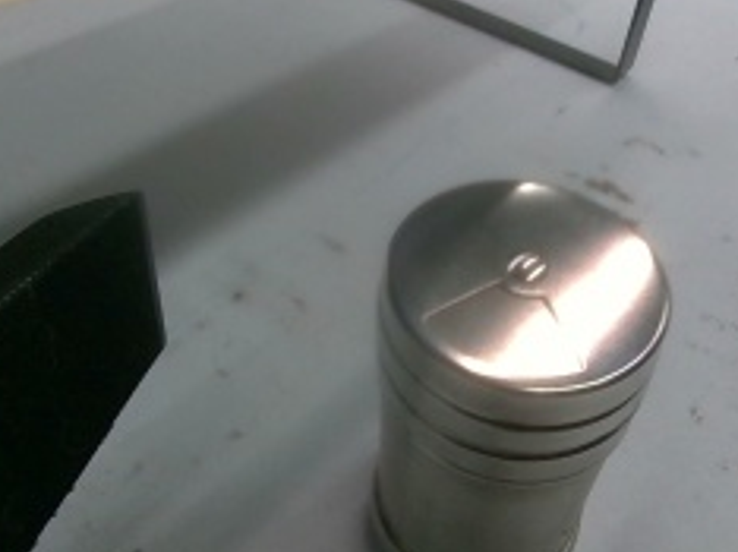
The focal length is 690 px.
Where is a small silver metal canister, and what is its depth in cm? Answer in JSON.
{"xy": [525, 317], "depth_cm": 9.0}
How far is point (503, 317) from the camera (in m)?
0.09
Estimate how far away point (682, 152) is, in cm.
25.2
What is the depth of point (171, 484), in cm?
15.0
